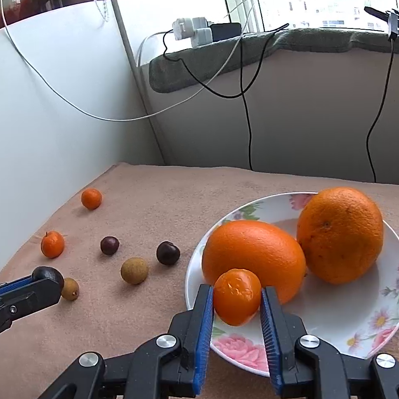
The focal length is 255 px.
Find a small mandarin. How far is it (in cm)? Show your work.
Location: (236, 295)
Edge pixels: (235, 326), (238, 269)
Size in the image = sqrt((238 - 235)**2 + (326 - 269)**2) = 57 px
True size ~ 2.7 cm
Depth = focal length * true size / size in the image = 255 * 2.7 / 57 = 12.1 cm
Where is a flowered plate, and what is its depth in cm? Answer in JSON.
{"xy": [392, 293], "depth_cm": 15.4}
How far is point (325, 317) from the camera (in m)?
0.176
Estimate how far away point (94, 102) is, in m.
0.417
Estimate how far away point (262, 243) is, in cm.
16.6
